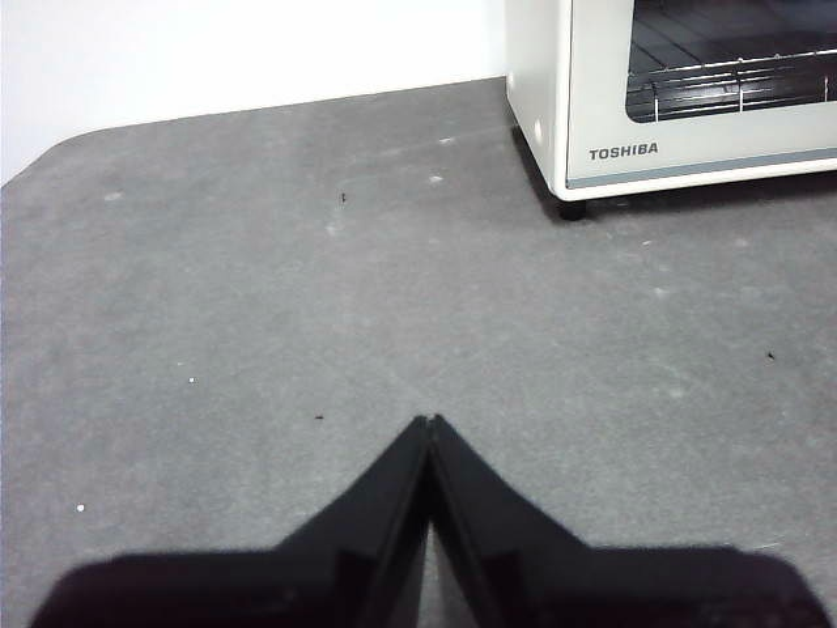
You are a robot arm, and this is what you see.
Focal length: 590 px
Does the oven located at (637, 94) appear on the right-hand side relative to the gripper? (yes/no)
Yes
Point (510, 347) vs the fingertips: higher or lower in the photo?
Higher
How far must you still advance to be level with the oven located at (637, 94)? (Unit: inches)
Roughly 10.1 inches
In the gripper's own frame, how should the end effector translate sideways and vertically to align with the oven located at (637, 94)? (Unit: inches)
Right by 4.7 inches; up by 2.7 inches
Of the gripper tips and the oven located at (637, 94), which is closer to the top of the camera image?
The oven located at (637, 94)
